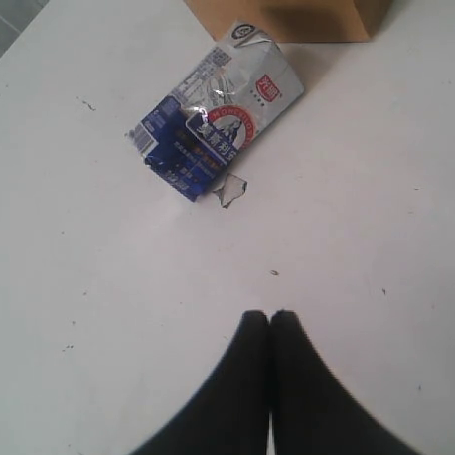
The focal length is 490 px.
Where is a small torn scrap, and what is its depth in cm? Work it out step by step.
Location: (234, 188)
Edges: (220, 202), (241, 178)
Size in the image = √((241 − 220)² + (202 − 178)²) = 32 px
Actual size ≈ 1.9 cm
Distance from the camera = focal length × actual size / size in the image = 490 × 1.9 / 32 = 29.1 cm
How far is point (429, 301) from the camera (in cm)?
19.5
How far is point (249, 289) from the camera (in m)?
0.245
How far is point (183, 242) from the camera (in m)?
0.287
